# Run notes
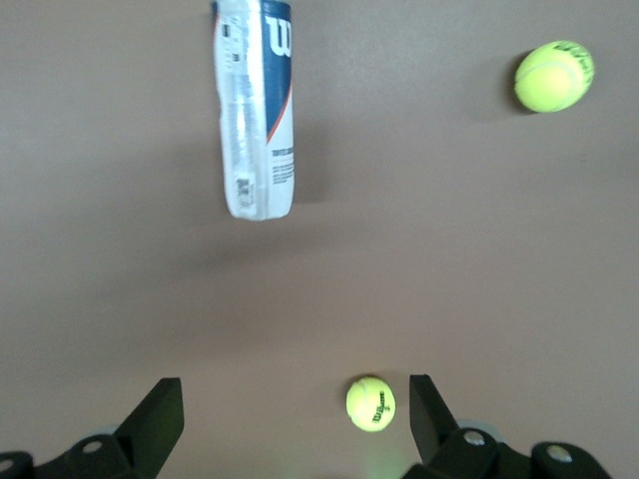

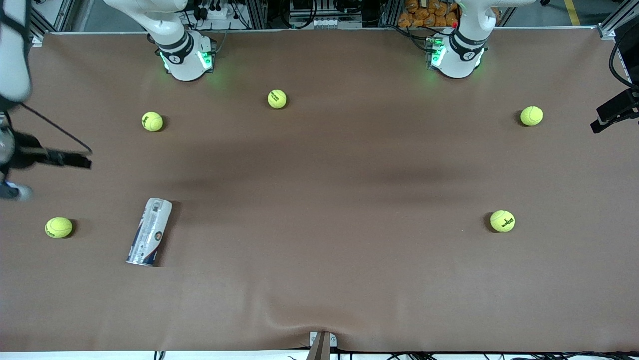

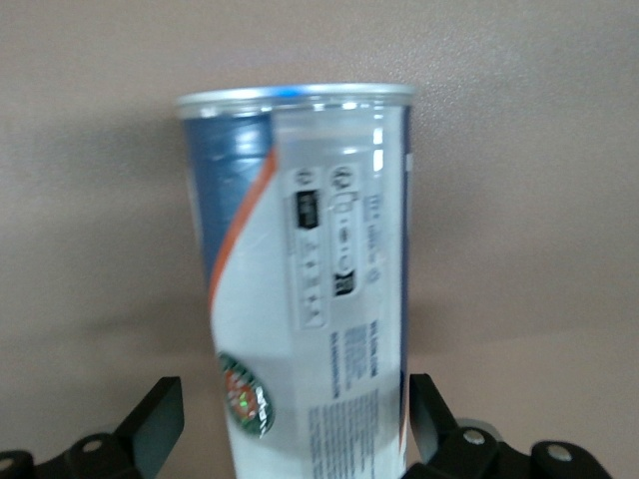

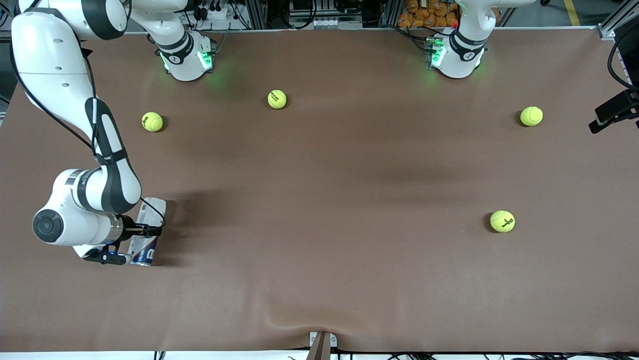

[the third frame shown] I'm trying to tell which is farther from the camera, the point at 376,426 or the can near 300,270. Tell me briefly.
The farther one is the point at 376,426.

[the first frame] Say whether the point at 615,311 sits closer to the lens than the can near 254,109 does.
No

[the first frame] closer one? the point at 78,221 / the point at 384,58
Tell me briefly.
The point at 384,58, it seems.

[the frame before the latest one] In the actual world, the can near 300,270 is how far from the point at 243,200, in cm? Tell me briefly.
Around 2.6 cm.

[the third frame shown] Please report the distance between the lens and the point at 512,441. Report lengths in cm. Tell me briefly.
About 20.6 cm.

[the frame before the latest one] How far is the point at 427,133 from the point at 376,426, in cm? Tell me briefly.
roughly 11.5 cm

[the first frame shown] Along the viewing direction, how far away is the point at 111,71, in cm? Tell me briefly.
41.3 cm from the camera.

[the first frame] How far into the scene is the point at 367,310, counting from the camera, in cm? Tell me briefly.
Approximately 52.2 cm.

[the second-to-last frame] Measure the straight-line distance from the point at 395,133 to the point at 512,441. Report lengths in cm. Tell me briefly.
roughly 18.3 cm

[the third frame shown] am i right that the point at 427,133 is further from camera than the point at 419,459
No

